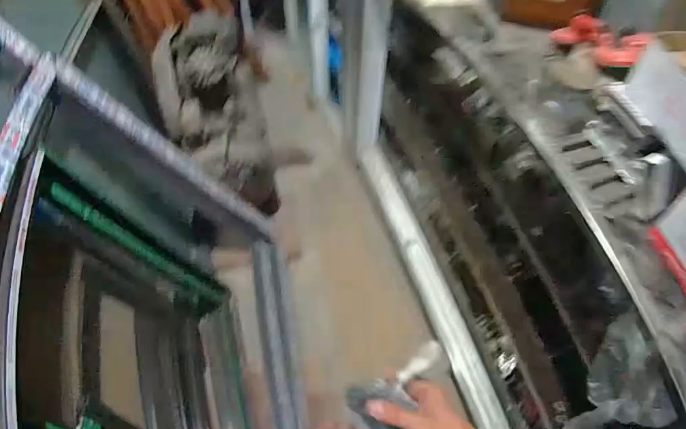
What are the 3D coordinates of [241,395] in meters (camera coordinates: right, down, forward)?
(-0.355, 0.608, 1.310)

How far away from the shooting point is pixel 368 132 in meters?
1.73

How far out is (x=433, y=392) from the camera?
1.464 ft

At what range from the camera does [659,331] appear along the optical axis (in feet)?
1.50

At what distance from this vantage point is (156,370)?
145.1 cm

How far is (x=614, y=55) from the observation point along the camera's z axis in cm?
65.2

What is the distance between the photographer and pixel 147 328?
154.3 cm

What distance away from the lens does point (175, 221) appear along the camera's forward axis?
1239 mm

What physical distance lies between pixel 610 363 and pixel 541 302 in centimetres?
27.8

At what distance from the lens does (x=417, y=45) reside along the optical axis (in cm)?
124.7

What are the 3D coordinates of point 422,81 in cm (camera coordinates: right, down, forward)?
(24.8, -43.2, 128.3)

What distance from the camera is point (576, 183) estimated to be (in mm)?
602

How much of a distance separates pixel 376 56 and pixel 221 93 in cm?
55.0

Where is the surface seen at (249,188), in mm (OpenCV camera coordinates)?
(-335, -96, 1479)
